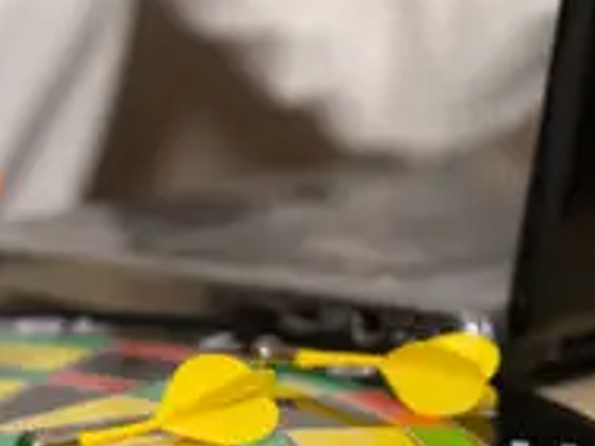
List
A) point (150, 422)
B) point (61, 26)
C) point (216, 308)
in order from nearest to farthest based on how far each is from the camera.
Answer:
point (150, 422) → point (216, 308) → point (61, 26)

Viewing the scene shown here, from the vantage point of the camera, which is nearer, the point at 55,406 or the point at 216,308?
the point at 55,406

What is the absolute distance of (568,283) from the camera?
0.78m

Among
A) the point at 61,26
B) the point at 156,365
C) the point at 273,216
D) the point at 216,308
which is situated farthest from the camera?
the point at 61,26

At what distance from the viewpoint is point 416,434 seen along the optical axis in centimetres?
67

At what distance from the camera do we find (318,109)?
1.40m

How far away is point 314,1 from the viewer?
4.55 feet

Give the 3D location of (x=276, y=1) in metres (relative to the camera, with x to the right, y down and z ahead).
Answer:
(-0.01, -0.16, 1.39)

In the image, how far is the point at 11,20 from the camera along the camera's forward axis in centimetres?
130

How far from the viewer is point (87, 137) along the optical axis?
1.39 m

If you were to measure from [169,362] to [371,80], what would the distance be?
62 centimetres

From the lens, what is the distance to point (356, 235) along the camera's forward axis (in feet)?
3.31

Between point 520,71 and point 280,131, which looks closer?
point 520,71

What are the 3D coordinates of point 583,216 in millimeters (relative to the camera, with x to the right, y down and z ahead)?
(111, -3, 778)

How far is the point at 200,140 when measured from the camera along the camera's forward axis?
152cm

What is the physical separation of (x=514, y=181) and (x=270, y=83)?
38 cm

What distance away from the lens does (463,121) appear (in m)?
1.24

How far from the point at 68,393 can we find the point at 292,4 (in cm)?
72

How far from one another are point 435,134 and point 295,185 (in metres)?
0.14

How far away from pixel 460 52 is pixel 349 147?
5.6 inches

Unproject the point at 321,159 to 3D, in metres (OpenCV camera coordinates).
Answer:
(0.02, -0.04, 1.40)

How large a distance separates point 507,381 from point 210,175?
2.44 feet

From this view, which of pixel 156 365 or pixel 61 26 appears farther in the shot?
pixel 61 26
